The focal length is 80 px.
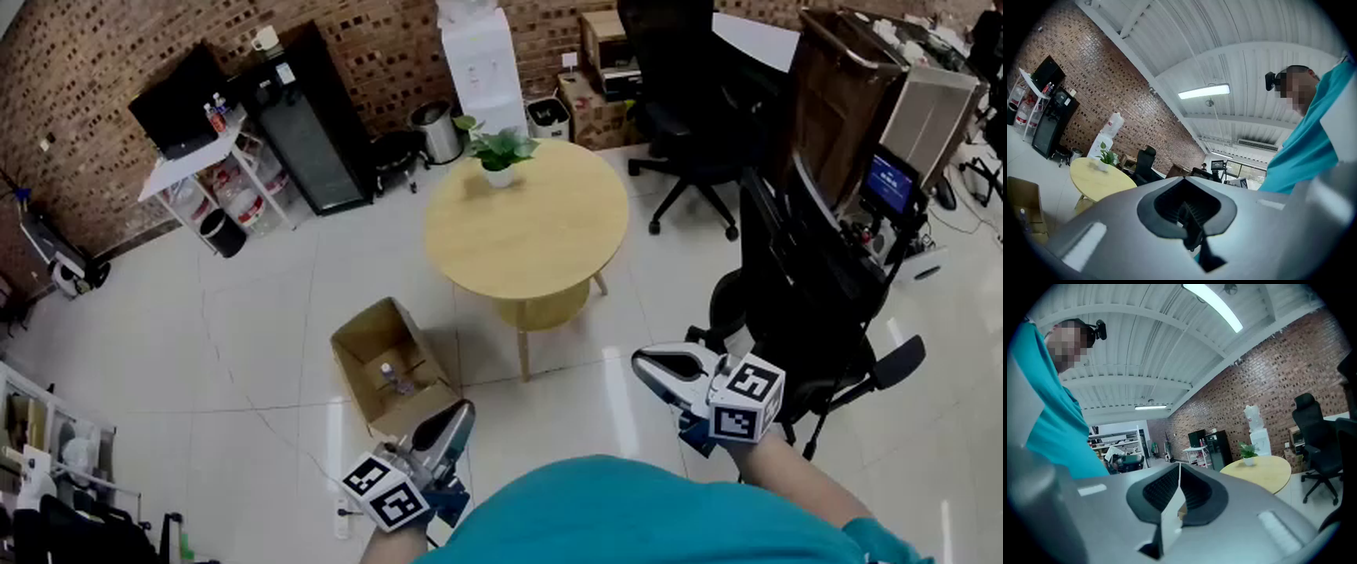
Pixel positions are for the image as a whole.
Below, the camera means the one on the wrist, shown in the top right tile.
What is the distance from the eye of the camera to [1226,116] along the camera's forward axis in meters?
2.593

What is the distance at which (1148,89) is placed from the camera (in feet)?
7.914

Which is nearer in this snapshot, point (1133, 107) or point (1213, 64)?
point (1213, 64)

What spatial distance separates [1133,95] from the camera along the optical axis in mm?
2126

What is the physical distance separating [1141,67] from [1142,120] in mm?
1670

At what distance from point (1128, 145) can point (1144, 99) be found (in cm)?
158.3

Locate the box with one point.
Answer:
(1027, 205)

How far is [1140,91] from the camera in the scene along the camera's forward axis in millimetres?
2243

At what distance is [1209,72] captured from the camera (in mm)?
1647

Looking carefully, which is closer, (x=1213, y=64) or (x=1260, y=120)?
(x=1213, y=64)

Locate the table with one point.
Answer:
(1097, 179)

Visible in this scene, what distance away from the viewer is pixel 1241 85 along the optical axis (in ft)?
5.144

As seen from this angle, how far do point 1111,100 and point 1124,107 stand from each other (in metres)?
0.405

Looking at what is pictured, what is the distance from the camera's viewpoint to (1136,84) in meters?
2.062

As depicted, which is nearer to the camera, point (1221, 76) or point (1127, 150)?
point (1221, 76)

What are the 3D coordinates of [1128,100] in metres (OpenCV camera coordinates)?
(-1.636, -1.155, 2.062)

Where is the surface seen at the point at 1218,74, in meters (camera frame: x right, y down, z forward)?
(0.831, -1.545, 1.594)

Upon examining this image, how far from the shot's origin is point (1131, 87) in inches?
78.55

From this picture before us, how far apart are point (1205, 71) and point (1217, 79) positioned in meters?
0.354
